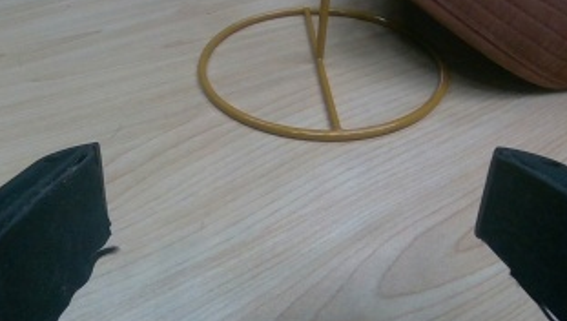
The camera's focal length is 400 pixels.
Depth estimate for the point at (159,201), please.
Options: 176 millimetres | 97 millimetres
176 millimetres
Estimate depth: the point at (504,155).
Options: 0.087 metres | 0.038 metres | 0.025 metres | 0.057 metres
0.087 metres
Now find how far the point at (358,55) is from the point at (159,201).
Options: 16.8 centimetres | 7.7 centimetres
16.8 centimetres
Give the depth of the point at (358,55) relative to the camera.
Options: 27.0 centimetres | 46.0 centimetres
27.0 centimetres
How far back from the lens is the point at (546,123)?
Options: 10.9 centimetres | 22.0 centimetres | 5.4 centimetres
22.0 centimetres
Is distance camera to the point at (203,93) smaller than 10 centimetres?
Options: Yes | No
No
